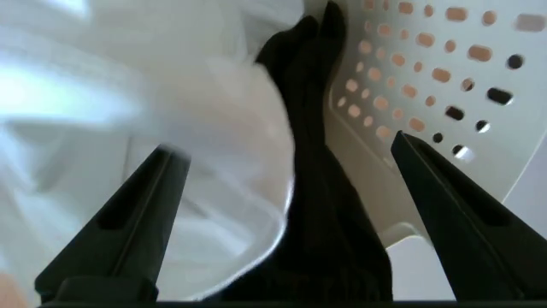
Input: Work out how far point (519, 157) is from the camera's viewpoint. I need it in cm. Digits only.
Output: 26.4
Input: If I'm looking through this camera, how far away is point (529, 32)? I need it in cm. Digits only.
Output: 23.2
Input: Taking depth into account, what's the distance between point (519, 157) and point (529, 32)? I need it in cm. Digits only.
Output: 11.2
